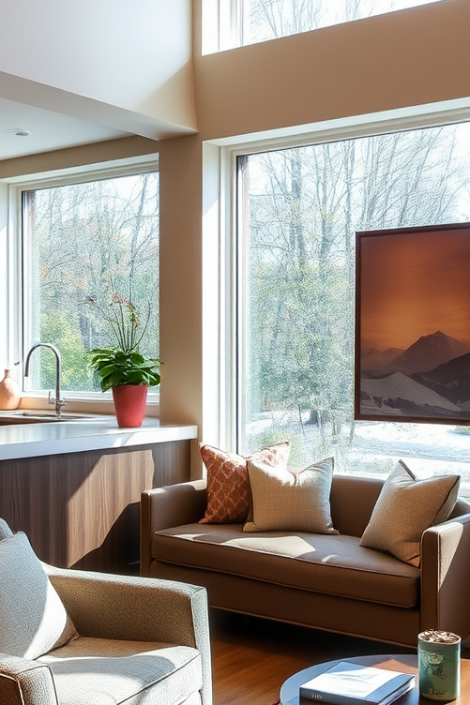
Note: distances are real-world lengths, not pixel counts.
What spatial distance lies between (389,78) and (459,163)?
0.49 m

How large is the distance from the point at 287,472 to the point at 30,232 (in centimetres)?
337

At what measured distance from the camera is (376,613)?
3.65m

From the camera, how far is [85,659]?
2514 millimetres

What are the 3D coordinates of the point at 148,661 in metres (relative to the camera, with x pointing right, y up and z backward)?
(-0.23, -0.82, -2.49)

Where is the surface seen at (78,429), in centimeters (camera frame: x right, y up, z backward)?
(-79, -39, -474)

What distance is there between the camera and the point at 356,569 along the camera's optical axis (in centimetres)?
369

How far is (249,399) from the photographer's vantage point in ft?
16.8

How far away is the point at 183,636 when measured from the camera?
105 inches

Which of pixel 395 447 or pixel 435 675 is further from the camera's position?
pixel 395 447

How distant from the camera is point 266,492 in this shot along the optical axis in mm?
4308

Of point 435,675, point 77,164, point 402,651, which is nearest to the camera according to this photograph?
point 435,675

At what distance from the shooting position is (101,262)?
6227 millimetres

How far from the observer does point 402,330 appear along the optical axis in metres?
4.46

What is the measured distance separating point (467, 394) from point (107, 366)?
1.83m

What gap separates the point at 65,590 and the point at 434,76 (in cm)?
275

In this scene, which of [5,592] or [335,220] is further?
[335,220]

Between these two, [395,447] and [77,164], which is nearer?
[395,447]

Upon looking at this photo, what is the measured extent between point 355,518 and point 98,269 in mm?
2736

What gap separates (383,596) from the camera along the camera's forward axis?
3.59 meters

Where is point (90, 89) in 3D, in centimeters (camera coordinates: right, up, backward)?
(-66, 119, -438)

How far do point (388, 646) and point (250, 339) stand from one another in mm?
1811

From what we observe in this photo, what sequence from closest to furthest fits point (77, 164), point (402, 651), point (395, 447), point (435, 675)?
point (435, 675), point (402, 651), point (395, 447), point (77, 164)
